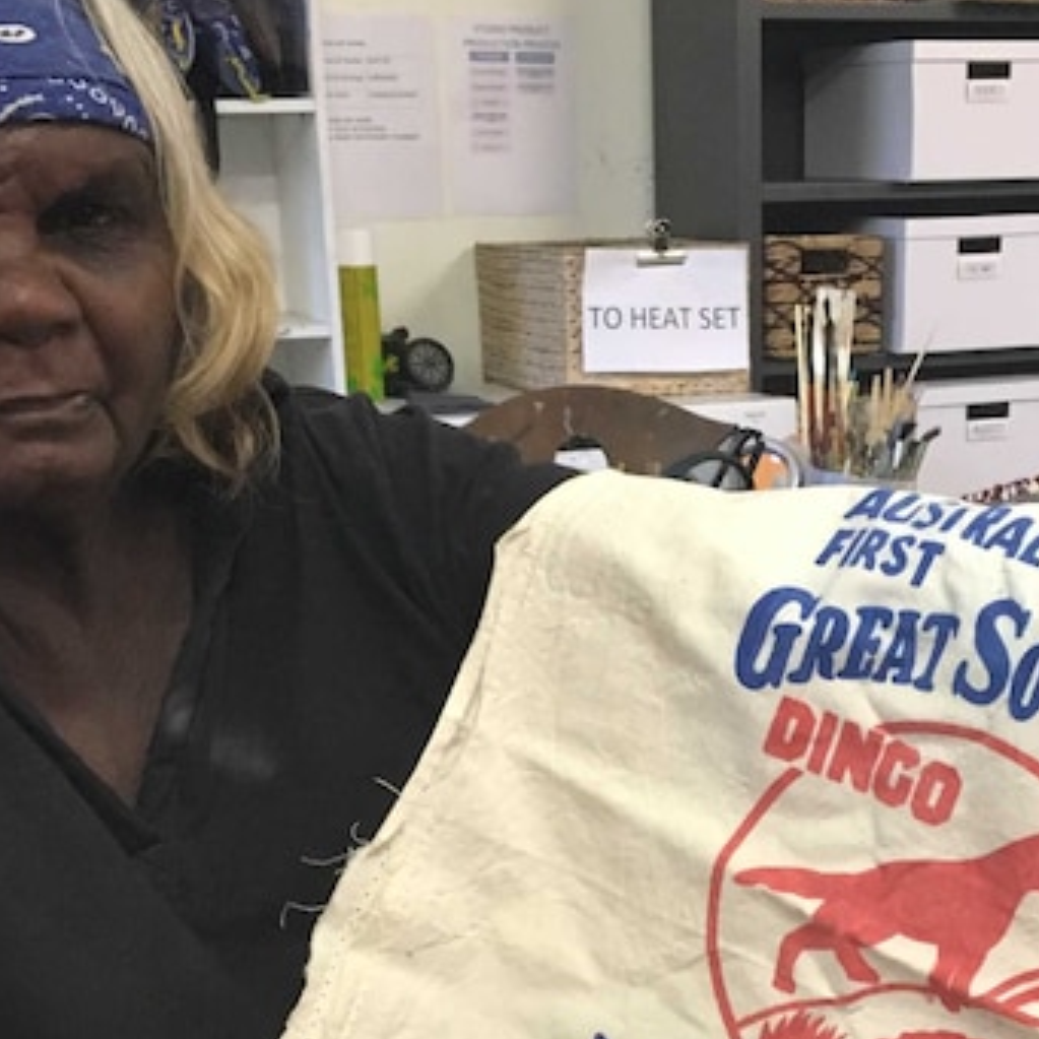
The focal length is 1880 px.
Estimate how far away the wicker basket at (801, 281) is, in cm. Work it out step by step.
Opposite edges: (758, 297), (888, 297)
Physical span ≈ 19.8 cm
Span in the image = 888 − 758 = 130 px
Distance = focal length × physical span / span in the image = 1880 × 19.8 / 130 = 286.3 cm
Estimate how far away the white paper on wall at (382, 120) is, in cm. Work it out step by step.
Opposite edges: (374, 14), (384, 223)
Physical span ≈ 33.9 cm
Span in the image = √((384 − 374)² + (223 − 14)²) = 209 px
Distance = focal length × physical span / span in the image = 1880 × 33.9 / 209 = 304.9 cm
